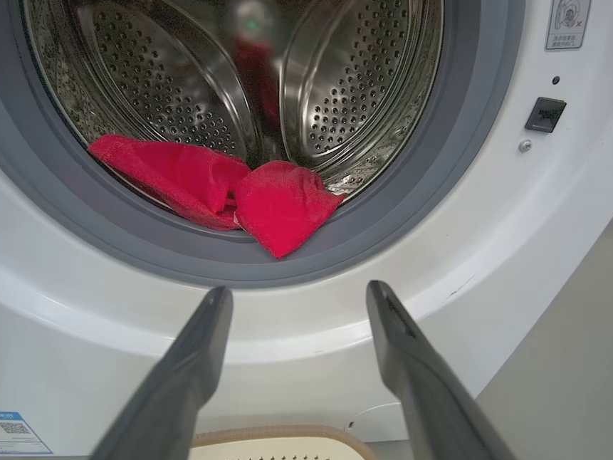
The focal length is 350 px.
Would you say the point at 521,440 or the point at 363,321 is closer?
the point at 363,321

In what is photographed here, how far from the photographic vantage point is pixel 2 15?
170 mm

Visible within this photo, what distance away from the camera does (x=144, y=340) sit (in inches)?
11.27

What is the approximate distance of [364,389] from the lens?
36.8 centimetres

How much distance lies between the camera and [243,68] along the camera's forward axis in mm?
454

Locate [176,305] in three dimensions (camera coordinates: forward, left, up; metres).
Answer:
(0.278, 0.104, -0.060)

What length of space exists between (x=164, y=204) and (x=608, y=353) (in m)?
0.801

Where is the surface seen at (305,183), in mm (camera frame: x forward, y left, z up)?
(331, 1, 44)

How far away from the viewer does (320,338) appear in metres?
0.319

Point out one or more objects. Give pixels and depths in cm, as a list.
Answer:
- perforated steel drum [353,69]: 43.1 cm

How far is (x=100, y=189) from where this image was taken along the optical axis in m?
0.242

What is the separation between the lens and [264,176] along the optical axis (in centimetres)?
32.2

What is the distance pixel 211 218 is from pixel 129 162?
0.075 metres

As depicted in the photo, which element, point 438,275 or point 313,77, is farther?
point 313,77

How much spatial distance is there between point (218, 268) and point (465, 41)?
0.220 meters

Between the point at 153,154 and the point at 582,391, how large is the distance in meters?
0.719

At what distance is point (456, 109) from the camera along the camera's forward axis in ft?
0.702

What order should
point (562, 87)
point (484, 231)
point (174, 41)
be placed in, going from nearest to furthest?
1. point (562, 87)
2. point (484, 231)
3. point (174, 41)
